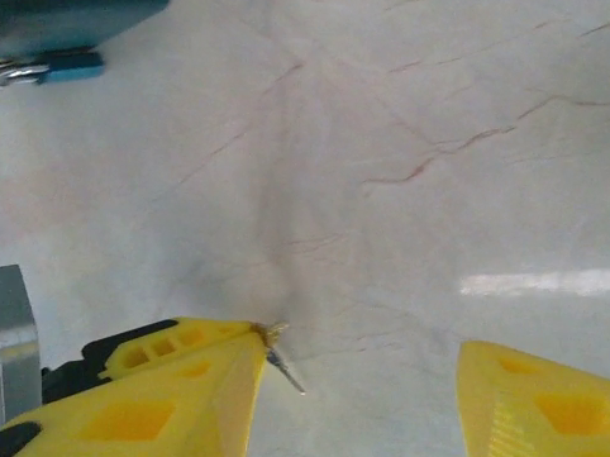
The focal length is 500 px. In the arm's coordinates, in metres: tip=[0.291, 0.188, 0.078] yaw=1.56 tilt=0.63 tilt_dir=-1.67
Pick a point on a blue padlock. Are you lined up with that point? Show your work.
Blue padlock: pixel (70, 67)
Going straight down, the gripper lands at: (492, 223)
Gap right in the picture ≈ -0.197 m
Gap up in the picture ≈ 0.029 m
Picture right, in the arm's axes = (cos(yaw), sin(yaw)) = (cos(1.56), sin(1.56)) = (0.011, 1.000)
Picture up, in the arm's axes = (-sin(yaw), cos(yaw)) = (-1.000, 0.011)
Move = gap right × picture right + gap up × picture up = -0.197 × (0.011, 1.000) + 0.029 × (-1.000, 0.011) = (-0.031, -0.197) m
Goal = tip + move = (0.291, 0.188) + (-0.031, -0.197) = (0.260, -0.009) m
Length of the move = √((-0.031)² + (-0.197)²) = 0.199 m
Lined up (within 0.02 m)? 0.199 ≥ 0.02, so no
